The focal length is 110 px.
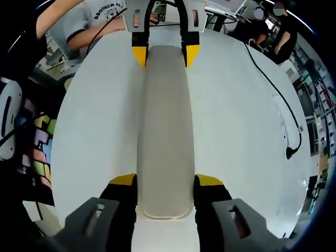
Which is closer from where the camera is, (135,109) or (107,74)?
(135,109)

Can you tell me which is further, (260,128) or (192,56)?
(260,128)

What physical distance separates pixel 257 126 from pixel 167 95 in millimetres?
208

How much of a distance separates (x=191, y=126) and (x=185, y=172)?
46 millimetres

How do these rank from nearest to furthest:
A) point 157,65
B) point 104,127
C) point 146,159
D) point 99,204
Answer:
point 99,204, point 146,159, point 157,65, point 104,127

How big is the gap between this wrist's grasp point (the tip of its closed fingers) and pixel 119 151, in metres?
0.08

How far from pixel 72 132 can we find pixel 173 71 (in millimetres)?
197

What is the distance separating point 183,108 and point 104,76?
7.30 inches

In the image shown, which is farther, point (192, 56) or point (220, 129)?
point (220, 129)

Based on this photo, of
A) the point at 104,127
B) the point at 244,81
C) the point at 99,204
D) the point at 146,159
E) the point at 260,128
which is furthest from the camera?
the point at 244,81

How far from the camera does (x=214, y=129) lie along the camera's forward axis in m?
0.17

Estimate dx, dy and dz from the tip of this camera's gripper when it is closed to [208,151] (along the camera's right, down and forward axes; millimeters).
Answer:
(52, -17, 28)

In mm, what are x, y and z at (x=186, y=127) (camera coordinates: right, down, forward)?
(19, 1, 105)

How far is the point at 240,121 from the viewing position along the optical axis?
17.8 cm

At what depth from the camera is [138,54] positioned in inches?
5.14

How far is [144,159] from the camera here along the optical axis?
3.68 inches

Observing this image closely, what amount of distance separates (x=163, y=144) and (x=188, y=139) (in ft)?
0.08

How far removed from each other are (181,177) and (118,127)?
0.12 metres

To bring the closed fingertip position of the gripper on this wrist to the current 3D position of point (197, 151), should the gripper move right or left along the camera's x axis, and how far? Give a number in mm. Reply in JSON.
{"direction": "right", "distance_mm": 34}

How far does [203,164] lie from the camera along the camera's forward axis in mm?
149

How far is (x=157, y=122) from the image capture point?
10.4 centimetres

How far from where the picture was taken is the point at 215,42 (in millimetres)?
275

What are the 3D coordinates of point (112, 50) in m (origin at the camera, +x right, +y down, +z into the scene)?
(-0.145, -0.204, 0.220)

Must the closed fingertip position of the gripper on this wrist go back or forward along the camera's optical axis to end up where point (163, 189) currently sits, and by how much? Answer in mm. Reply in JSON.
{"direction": "back", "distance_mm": 43}

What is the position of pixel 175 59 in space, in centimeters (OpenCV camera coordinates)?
(1.3, -9.4, 13.6)

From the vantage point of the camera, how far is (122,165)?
0.458 ft

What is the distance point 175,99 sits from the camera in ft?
0.37
